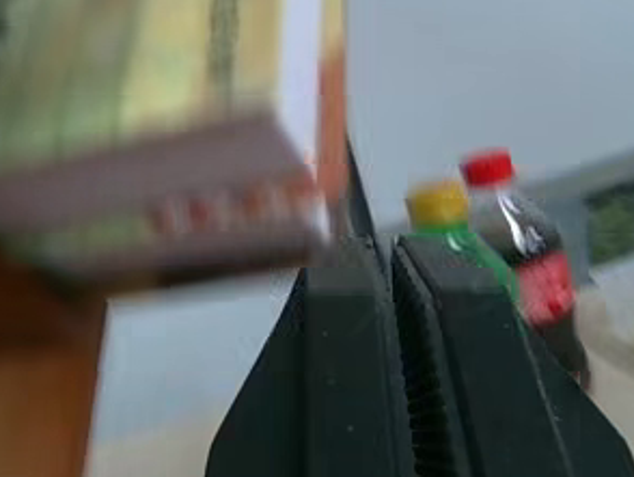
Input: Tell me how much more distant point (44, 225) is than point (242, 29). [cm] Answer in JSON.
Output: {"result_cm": 2.7}
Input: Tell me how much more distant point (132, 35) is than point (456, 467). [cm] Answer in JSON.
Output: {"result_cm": 9.5}
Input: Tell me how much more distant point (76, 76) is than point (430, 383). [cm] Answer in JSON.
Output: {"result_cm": 8.6}
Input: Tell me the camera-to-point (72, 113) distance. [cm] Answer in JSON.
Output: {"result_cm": 15.5}
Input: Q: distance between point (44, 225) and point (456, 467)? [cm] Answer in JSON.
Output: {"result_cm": 13.3}
